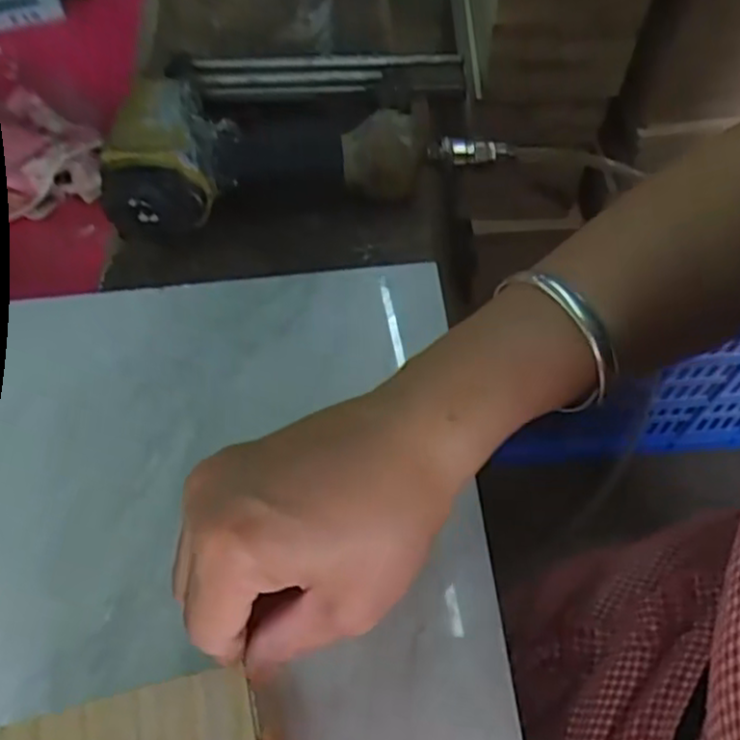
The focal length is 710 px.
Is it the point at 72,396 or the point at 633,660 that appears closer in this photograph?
the point at 633,660

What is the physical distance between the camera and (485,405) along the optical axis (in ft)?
0.816

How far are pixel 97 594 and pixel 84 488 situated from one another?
0.192ft

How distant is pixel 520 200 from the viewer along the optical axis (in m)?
0.637

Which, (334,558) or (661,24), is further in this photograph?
(661,24)

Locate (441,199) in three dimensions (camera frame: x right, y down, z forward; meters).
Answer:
(0.061, -0.145, 0.607)

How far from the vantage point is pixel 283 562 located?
0.230m

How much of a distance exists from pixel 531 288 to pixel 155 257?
28.8 cm

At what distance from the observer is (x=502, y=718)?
32.3 cm

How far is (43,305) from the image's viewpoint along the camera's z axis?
1.424ft

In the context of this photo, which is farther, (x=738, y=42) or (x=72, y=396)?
(x=738, y=42)

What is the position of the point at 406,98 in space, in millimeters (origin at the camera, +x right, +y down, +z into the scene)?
(26, -192, 506)

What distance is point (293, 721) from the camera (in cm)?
31.7

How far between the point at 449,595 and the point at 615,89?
0.397 meters

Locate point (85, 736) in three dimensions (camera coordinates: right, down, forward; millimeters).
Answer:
(-105, 135, 263)

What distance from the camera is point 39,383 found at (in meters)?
0.403

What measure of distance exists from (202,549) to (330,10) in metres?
0.494

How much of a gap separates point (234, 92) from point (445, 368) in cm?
33.4

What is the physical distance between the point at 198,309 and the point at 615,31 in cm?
33.6

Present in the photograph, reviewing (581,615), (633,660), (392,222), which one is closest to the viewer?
(633,660)

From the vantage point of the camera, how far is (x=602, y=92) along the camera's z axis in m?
0.533

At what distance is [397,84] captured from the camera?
503 millimetres

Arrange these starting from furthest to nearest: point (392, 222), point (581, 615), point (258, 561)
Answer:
point (392, 222) > point (581, 615) > point (258, 561)
